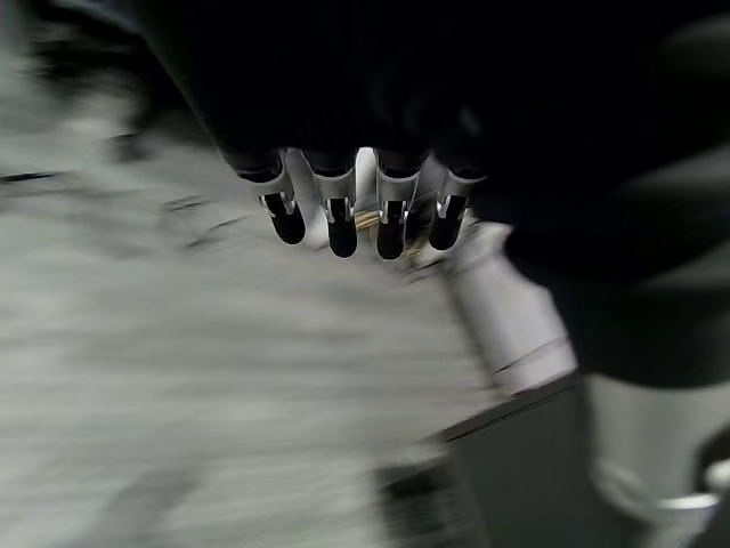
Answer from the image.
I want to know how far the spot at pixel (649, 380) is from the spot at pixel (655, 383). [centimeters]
0.2 cm
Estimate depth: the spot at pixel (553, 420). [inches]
14.1 in
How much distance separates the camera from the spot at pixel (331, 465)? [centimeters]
65.2 cm
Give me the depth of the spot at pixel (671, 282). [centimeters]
9.7 cm
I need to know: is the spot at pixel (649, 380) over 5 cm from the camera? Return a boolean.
true
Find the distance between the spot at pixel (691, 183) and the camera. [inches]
2.4 in
